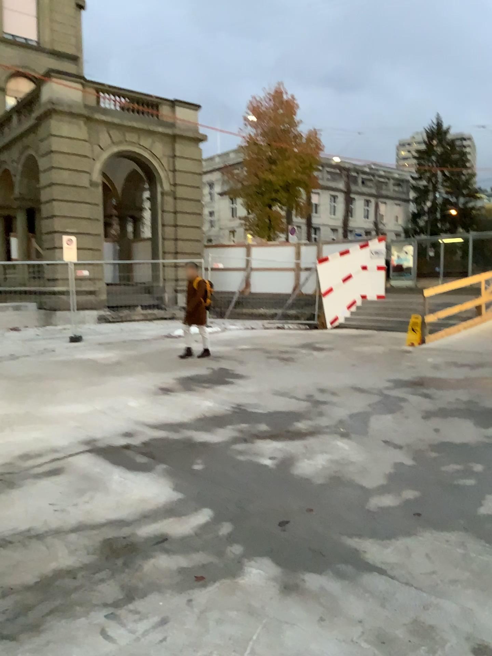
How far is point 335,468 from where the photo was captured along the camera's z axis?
4168 mm

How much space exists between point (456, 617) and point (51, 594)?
1.86 meters

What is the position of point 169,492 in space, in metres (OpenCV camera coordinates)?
(-0.53, 1.20, 3.81)

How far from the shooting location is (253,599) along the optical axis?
253cm

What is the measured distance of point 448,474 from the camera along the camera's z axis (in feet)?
13.1

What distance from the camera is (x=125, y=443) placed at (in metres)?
4.95

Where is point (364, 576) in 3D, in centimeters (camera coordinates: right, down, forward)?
(58, 125, 267)

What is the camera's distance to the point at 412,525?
3195 millimetres

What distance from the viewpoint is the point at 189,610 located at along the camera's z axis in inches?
97.1

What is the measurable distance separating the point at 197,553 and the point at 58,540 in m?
0.84

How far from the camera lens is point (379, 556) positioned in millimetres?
2854

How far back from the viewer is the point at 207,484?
3.93m

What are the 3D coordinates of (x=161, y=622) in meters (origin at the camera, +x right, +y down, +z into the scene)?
(-0.37, 1.32, 2.39)

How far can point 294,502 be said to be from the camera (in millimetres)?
3574
